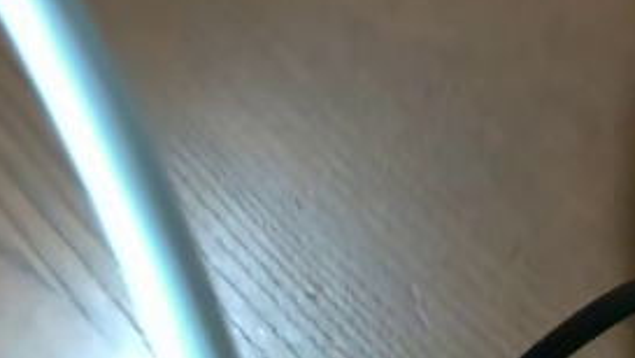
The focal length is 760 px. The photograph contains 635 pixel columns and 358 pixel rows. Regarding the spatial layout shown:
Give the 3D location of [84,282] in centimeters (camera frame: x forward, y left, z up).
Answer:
(23.7, 7.4, -3.3)

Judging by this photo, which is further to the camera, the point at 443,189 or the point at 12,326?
the point at 12,326

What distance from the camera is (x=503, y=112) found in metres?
0.209

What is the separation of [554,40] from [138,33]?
122 millimetres

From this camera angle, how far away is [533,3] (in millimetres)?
206

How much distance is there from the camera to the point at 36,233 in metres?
0.241

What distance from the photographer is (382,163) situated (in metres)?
0.216

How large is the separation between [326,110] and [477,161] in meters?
0.045

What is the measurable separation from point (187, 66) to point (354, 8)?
53mm

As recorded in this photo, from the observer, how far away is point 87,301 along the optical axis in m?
0.237

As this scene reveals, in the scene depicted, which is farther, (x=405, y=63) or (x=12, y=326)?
(x=12, y=326)

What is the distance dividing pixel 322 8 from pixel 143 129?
65 millimetres

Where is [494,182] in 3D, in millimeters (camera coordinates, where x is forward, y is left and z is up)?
(209, -49, -1)

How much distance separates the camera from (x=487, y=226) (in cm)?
21.0

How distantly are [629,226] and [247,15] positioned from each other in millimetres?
123

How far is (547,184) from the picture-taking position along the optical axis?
206 millimetres

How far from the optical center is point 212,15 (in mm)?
226

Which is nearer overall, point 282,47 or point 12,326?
point 282,47

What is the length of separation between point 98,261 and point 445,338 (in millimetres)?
109

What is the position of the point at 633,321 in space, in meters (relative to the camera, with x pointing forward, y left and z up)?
(0.202, -0.085, -0.038)

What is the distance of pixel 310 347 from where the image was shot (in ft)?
0.727
